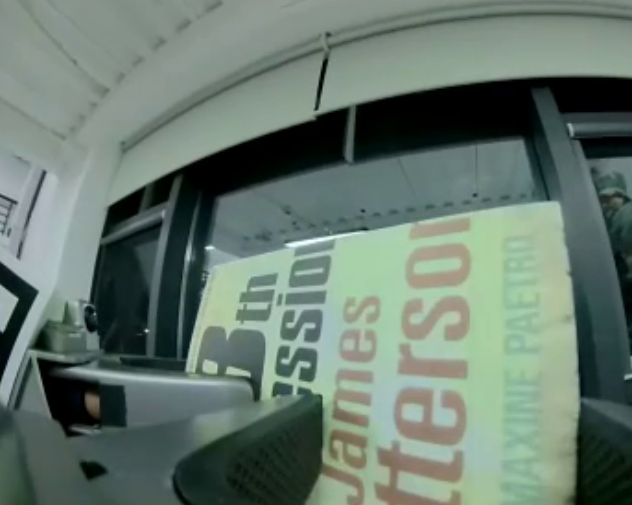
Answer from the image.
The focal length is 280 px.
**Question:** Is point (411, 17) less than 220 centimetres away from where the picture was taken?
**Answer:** yes

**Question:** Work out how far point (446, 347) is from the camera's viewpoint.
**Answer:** 7.8 centimetres.

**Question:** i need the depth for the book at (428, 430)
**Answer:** I'd estimate 7.1 centimetres.

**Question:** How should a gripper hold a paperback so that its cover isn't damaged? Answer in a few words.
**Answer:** Gently, without bending or creasing it

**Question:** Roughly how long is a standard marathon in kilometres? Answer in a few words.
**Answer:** About 42 kilometres

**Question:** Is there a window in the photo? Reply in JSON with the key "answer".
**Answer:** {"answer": "yes"}

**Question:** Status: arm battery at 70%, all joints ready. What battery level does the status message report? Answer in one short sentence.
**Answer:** The arm battery is at 70%.

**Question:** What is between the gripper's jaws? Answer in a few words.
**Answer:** A book

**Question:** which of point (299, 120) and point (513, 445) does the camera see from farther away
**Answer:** Point (299, 120) is further away.

